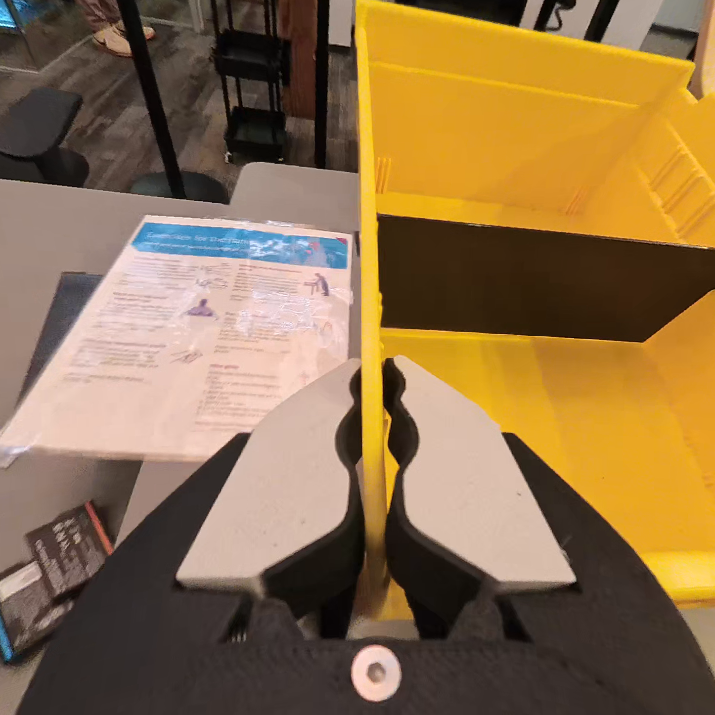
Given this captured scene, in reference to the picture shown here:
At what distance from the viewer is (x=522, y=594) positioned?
57 millimetres

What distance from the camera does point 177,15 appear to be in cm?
342.1

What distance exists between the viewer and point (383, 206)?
0.302 metres

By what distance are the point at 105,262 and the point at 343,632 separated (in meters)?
0.462

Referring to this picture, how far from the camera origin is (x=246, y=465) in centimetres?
8.4

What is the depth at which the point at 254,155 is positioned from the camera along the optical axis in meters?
2.095

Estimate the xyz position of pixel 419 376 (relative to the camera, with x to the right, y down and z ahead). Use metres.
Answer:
(0.018, 0.006, 0.114)

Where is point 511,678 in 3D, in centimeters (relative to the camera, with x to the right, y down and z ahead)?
(1.9, 3.9, 4.3)

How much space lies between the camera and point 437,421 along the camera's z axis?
95 mm

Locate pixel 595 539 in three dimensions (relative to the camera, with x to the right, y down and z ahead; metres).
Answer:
(0.042, 0.032, 0.064)

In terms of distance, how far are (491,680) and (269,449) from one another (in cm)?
6.0

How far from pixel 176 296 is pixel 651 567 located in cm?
37.6

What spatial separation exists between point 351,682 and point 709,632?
1.006ft

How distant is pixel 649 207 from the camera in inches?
10.28

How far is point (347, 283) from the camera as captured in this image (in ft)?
1.321

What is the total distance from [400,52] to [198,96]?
283.5 cm

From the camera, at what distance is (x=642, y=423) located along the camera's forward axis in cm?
21.4

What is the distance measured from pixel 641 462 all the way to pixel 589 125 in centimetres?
22.5
